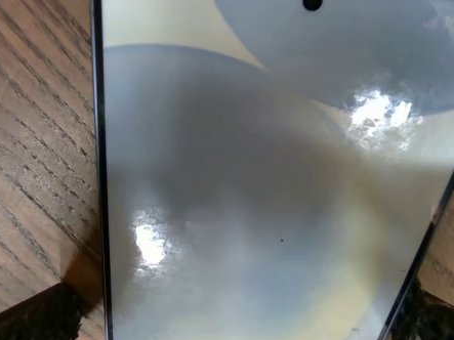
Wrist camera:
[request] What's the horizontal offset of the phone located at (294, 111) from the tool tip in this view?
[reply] Right 1.2 centimetres.
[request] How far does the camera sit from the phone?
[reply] 7.3 centimetres.
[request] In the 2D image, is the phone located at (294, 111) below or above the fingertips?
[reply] Above.
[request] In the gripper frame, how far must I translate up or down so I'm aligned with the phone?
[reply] Up 5.5 centimetres.
